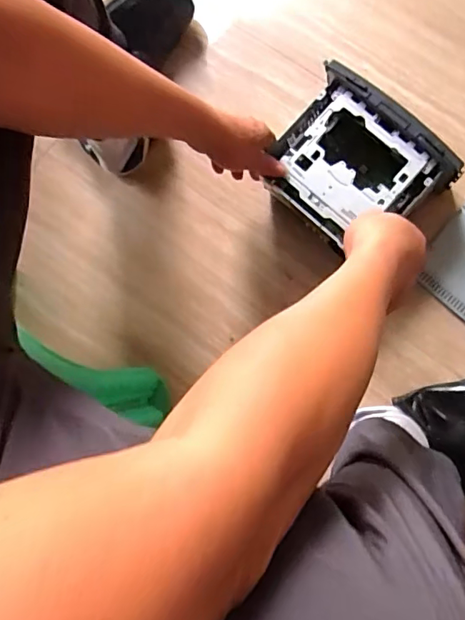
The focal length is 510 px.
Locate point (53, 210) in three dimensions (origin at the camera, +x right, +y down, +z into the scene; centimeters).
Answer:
(-25.2, -14.9, 77.2)

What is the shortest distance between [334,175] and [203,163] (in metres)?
0.213

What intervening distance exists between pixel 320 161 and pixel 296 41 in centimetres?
25.9

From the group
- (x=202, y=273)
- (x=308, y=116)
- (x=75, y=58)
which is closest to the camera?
(x=75, y=58)

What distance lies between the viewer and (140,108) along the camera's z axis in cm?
42.8

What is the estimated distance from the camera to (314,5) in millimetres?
745

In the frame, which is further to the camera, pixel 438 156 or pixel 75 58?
pixel 438 156

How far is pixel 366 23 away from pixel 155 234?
0.455m

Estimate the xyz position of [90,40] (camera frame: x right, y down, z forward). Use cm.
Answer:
(-10.4, -20.3, 38.1)

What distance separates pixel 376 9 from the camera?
71.6 centimetres

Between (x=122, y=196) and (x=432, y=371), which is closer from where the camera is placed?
(x=432, y=371)

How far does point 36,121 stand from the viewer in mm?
383

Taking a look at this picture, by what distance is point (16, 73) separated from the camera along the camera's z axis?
1.109 feet

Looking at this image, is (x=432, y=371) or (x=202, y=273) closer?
(x=432, y=371)

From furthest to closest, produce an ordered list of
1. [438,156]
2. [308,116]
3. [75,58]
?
[308,116] → [438,156] → [75,58]

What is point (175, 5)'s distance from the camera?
70.5 centimetres

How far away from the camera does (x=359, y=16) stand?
719 millimetres

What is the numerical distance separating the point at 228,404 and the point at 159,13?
67.9 cm

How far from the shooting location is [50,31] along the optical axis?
0.350 m

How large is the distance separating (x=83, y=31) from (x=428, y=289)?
1.627ft

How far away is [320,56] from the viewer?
0.700 metres

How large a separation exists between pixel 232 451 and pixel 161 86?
0.341 meters

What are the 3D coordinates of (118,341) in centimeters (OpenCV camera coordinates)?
(-15.2, 3.9, 75.3)
